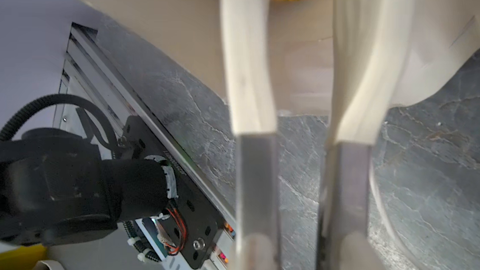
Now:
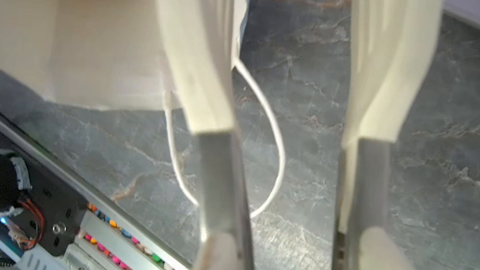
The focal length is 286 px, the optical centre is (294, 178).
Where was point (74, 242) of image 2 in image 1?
[210, 258]
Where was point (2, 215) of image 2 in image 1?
[153, 218]
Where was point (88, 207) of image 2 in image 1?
[225, 227]
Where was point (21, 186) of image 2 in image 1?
[170, 195]
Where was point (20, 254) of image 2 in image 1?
[165, 255]
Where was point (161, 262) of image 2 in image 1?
out of view
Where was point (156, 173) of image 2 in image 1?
[301, 211]
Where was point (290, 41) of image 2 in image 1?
out of view
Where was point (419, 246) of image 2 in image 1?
out of view
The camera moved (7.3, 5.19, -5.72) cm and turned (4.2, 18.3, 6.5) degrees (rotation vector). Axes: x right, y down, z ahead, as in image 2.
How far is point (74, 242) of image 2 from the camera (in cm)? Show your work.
Match in image 1: (210, 258)
Lens distortion: small, but non-square pixels can throw off triangulation
Depth ≈ 32.3 cm
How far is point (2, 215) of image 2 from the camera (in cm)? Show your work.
Match in image 1: (153, 218)
Lens distortion: small
With the camera's turn undone = (153, 218) rotated by (-4.2, -18.3, -6.5) degrees = (18, 279)
Shift in y = 279 - 215 = 64 px
Pixels from centre = 279 - 178 = 101 px
Depth = (focal length * move down - pixels from centre * move ahead) / shift = (286 * 5.19 - 101 * (-5.72)) / 64 = (1484.34 - (-577.72)) / 64 = 2062.06 / 64 = 32.2 cm
